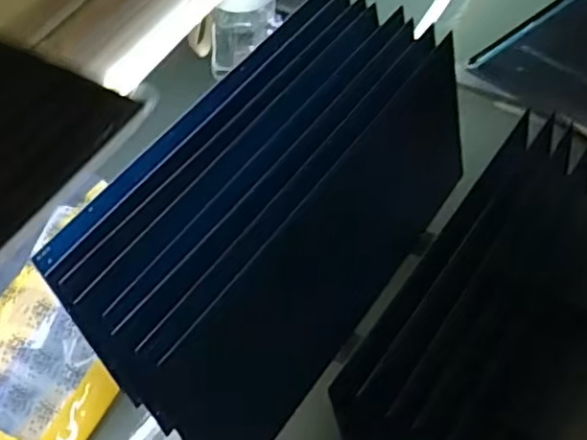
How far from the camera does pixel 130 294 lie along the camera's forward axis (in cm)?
45.6

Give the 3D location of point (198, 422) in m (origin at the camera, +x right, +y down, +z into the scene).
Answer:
(-0.075, 0.159, 0.508)

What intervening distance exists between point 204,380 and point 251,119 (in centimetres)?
21.3

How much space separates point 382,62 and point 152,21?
0.21m

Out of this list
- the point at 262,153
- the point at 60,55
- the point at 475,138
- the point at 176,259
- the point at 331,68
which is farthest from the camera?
the point at 475,138

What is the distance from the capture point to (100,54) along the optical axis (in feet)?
1.44

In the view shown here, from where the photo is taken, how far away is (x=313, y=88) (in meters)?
0.57

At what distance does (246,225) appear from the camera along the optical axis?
0.49 metres

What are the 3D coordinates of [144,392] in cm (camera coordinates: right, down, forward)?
(-12.1, 14.0, 52.0)

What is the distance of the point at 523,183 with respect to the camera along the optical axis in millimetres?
539

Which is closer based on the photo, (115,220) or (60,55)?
(60,55)

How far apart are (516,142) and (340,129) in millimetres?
139

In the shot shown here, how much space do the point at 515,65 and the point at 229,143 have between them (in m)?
0.46

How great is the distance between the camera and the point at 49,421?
54.7 cm

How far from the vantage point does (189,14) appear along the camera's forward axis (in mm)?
503

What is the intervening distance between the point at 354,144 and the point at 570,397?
27.2 centimetres

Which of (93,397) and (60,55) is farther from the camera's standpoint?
(93,397)

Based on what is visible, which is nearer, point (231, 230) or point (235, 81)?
point (231, 230)

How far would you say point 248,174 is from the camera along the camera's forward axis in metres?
0.51

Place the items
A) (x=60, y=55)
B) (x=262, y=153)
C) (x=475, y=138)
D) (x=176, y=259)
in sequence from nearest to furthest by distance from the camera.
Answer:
(x=60, y=55)
(x=176, y=259)
(x=262, y=153)
(x=475, y=138)

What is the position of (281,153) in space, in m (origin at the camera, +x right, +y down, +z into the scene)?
(-0.011, -0.051, 0.527)

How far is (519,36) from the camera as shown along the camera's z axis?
2.913ft

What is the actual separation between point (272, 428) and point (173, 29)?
32.0 cm
